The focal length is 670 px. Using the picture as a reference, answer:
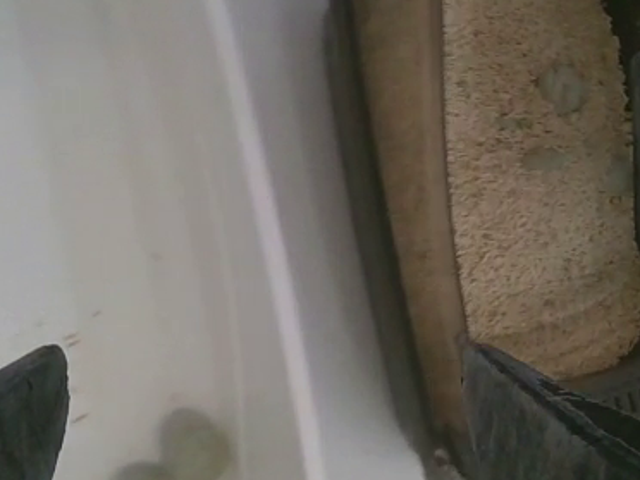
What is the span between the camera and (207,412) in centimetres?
35.4

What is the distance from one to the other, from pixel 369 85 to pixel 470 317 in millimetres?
157

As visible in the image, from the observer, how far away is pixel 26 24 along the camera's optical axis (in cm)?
34.8

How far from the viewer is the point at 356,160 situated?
14.65 inches

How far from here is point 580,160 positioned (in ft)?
1.541

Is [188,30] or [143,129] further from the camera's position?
[143,129]

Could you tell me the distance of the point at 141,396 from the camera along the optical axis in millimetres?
347

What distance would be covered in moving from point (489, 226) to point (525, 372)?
312 millimetres

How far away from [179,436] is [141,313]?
69mm

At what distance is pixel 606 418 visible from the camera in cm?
10.1

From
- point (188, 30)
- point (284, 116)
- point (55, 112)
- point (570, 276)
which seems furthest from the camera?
point (570, 276)

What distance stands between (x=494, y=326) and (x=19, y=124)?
0.302 meters

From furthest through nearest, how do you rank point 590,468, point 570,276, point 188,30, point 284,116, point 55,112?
point 570,276 > point 284,116 > point 55,112 > point 188,30 > point 590,468

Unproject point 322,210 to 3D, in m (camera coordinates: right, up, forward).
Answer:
(0.001, 0.017, 0.409)

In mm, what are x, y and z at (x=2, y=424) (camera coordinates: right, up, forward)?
(-54, -31, 109)

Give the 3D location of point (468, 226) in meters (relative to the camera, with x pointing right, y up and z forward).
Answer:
(0.091, 0.008, 0.421)

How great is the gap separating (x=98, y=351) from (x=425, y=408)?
174 mm

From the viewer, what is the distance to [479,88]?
0.454 m

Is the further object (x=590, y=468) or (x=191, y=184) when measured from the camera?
(x=191, y=184)

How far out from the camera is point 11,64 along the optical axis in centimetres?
34.2

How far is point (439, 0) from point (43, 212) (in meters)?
0.224

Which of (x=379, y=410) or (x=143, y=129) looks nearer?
(x=143, y=129)

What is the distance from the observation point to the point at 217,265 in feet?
1.114
